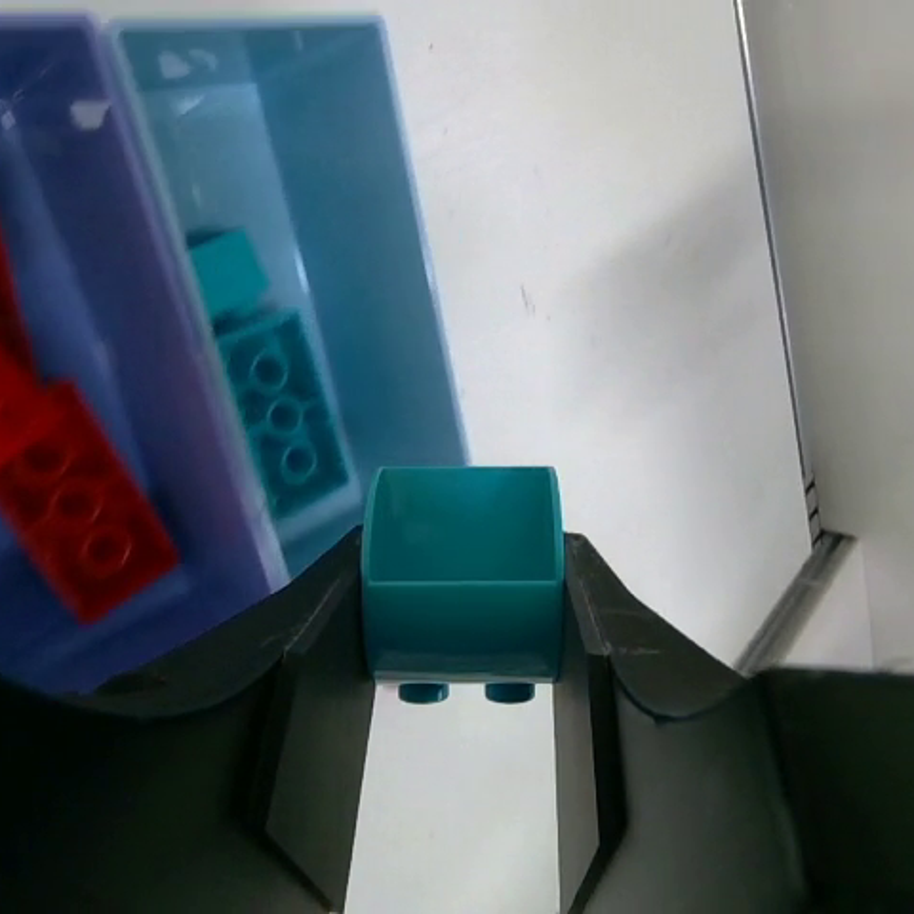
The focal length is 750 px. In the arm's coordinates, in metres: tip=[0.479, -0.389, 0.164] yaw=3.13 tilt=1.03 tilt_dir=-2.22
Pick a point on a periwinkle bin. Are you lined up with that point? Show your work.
Periwinkle bin: at (111, 322)
Spot straight below the gripper: (179, 475)
Error right in the picture ≈ -0.025 m
Error up in the picture ≈ 0.048 m
Picture right, in the arm's axes = (cos(yaw), sin(yaw)) = (cos(3.13), sin(3.13)) = (-1.000, 0.012)
Picture up, in the arm's axes = (-sin(yaw), cos(yaw)) = (-0.012, -1.000)
Move = error right · picture right + error up · picture up = -0.025 · (-1.000, 0.012) + 0.048 · (-0.012, -1.000) = (0.024, -0.048) m
New position = tip + move = (0.479, -0.389) + (0.024, -0.048) = (0.503, -0.437) m
Length of the move = √(0.024² + (-0.048)²) = 0.054 m
Lined up (within 0.02 m)? 0.054 ≥ 0.02, so no
